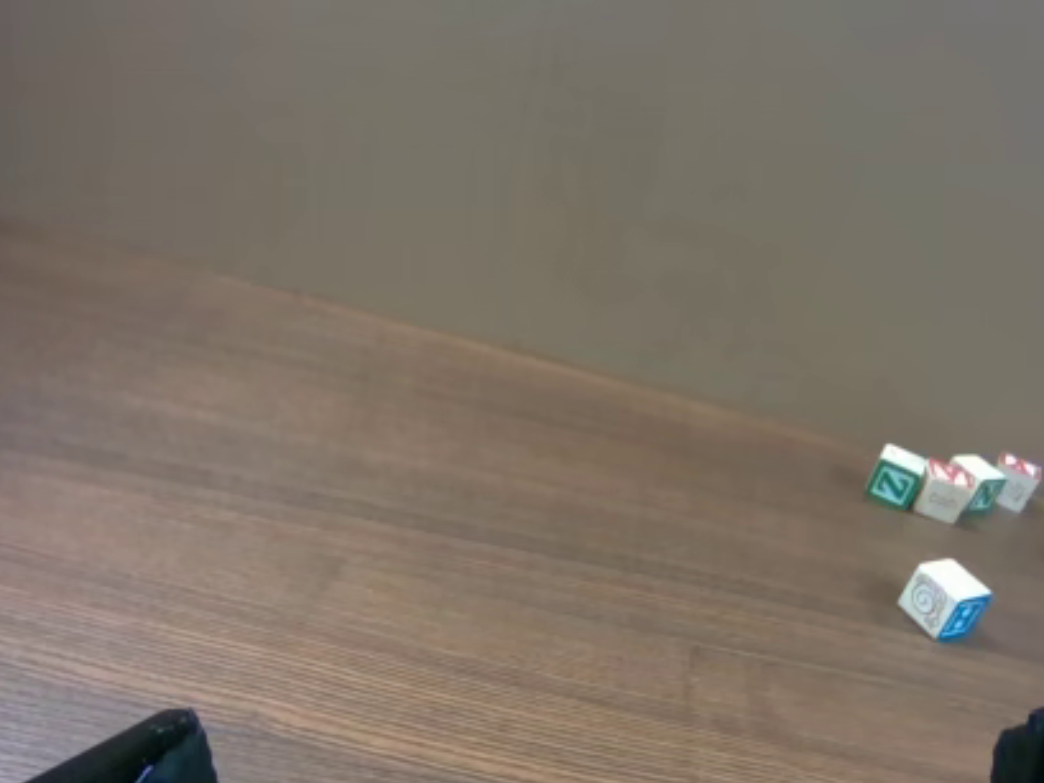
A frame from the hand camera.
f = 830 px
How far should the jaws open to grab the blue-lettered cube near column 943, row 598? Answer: 1.6 inches.
